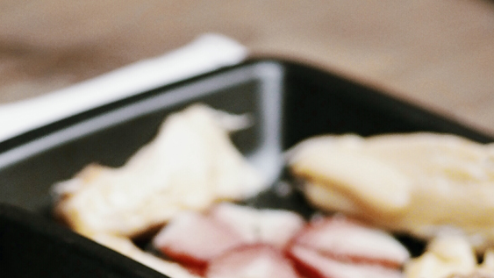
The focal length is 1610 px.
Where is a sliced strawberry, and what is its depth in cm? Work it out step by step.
Location: (352, 242)
Endpoints: (301, 231), (409, 254)
Span in pixels = √((409 - 301)² + (254 - 231)²) = 110 px
True span ≈ 3.5 cm
Depth = focal length × true span / span in pixels = 1610 × 3.5 / 110 = 51.2 cm
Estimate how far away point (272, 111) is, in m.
0.579
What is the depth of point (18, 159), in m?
0.518
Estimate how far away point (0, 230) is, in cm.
44.1
